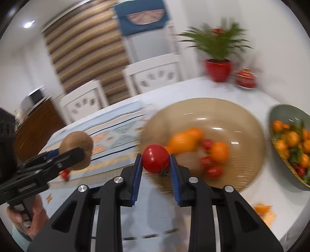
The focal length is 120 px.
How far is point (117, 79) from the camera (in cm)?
169.3
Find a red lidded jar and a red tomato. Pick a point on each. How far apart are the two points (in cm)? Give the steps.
Red lidded jar: pixel (246, 79), depth ≈ 38.2 cm
Red tomato: pixel (156, 158), depth ≈ 10.8 cm
Difference in the image plane ≈ 46.8 cm
Depth difference = 38.2 − 10.8 = 27.4 cm
Straight-line distance = √(difference in the image plane² + depth difference²) = √(46.8² + 27.4²) = 54.2 cm
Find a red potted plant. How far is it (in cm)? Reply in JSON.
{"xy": [218, 68], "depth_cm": 46.9}
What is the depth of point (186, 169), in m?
0.095
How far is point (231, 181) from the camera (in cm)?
17.0
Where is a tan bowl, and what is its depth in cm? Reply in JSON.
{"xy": [222, 110], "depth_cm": 27.8}
